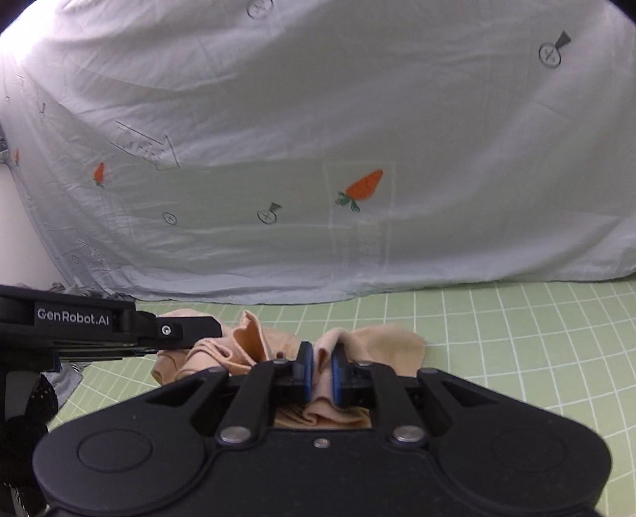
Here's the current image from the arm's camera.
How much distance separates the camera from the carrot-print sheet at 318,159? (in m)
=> 0.318m
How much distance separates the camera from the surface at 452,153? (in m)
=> 0.278m
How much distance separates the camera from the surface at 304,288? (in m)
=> 0.458m
